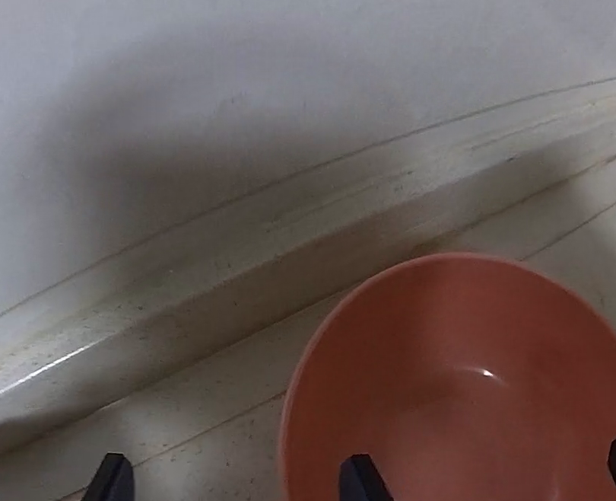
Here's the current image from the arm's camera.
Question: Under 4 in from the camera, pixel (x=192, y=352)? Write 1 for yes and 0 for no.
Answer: 0

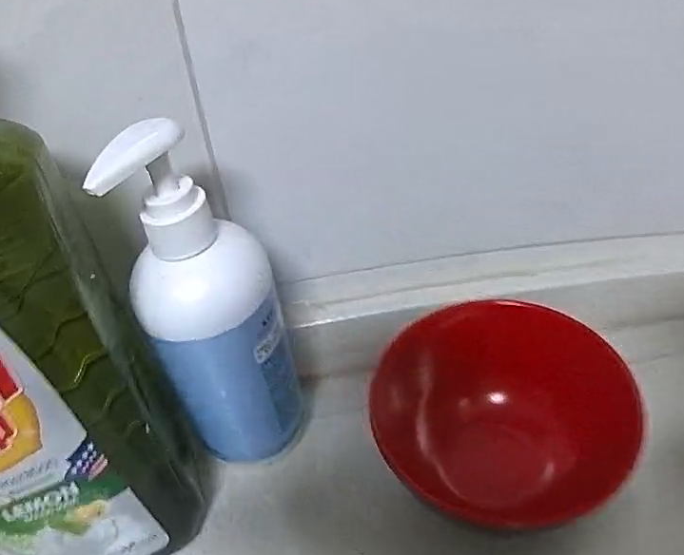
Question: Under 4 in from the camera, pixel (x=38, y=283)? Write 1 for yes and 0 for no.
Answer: 0

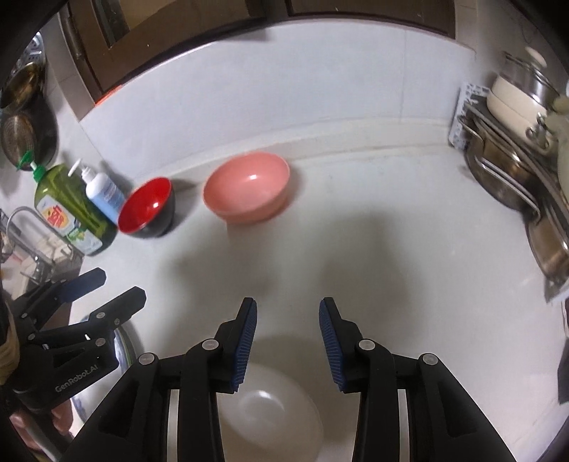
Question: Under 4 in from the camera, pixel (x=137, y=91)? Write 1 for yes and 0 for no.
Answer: 0

